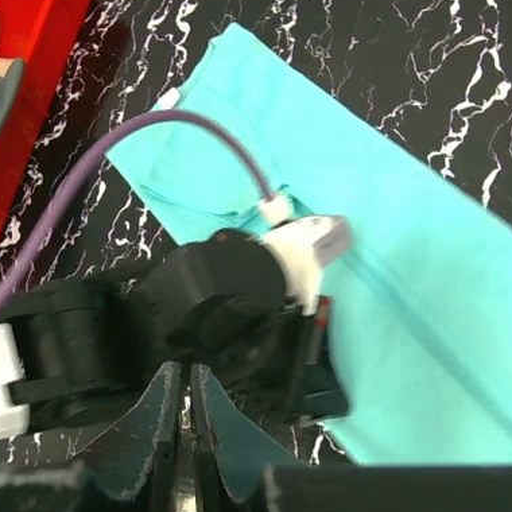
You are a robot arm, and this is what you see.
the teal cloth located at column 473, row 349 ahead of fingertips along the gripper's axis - 17 cm
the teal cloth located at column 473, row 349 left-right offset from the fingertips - right by 24 cm
